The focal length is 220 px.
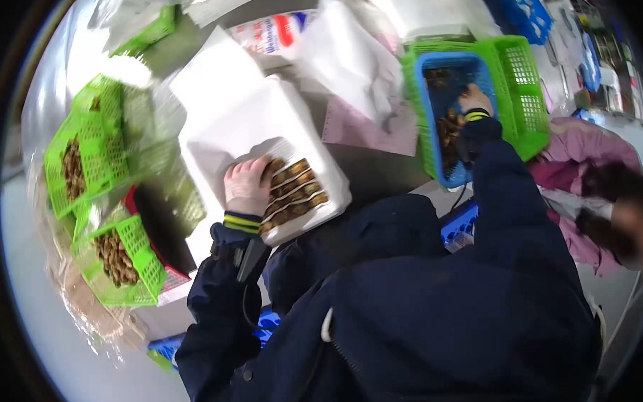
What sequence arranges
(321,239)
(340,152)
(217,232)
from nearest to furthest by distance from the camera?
(217,232)
(321,239)
(340,152)

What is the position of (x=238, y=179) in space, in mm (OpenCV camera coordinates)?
(-143, -37, 360)

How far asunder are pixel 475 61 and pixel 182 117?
0.726 m

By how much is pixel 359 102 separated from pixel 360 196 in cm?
23.4

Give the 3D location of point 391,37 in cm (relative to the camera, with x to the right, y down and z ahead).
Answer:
(15.6, -37.9, 38.6)

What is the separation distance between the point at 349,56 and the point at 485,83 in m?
0.342

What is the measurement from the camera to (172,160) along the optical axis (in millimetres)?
457

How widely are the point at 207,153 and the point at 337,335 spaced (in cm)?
37.5

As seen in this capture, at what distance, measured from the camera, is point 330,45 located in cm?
37.8

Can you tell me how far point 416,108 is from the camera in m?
0.441

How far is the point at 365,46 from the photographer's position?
0.378m

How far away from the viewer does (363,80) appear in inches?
16.37

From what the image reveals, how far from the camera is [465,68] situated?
0.384 metres

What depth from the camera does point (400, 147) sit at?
1.671 ft

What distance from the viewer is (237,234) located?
0.327 meters

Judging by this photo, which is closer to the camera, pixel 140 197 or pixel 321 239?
pixel 321 239

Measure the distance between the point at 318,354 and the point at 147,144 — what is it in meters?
0.607

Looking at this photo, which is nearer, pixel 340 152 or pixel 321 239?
pixel 321 239

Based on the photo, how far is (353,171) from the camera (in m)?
0.521

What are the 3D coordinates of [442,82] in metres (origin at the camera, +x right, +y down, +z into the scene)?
(0.288, -0.289, 0.414)

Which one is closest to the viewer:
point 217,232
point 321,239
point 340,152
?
point 217,232

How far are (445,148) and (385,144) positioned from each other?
0.155 m
